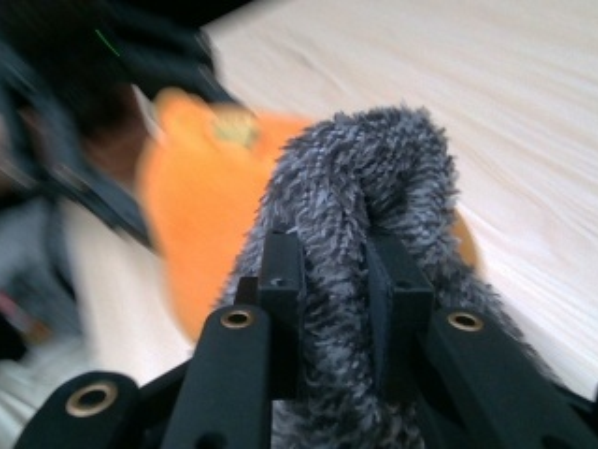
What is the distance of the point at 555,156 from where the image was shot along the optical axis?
0.25 meters

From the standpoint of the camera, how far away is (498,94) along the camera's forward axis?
297mm

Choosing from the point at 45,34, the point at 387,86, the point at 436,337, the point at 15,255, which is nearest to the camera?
the point at 436,337

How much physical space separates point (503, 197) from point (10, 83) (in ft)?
0.85

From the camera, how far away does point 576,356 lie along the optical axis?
173 millimetres

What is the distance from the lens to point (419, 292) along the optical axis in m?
0.07

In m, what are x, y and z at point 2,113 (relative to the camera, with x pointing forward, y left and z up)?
(0.171, 0.128, 0.048)

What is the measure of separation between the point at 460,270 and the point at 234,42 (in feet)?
1.52

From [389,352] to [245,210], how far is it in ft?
0.21

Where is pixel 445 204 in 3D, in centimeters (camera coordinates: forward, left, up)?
(9.4, -3.4, 0.4)

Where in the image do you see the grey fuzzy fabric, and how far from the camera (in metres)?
(359, 216), 0.087 metres

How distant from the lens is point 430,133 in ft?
0.29

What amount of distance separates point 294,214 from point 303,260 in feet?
0.04

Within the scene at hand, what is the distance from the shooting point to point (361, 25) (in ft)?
1.39

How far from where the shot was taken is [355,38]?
0.41m

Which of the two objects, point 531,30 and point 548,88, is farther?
point 531,30

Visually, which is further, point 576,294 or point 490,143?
point 490,143

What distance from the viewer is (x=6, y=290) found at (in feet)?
4.26
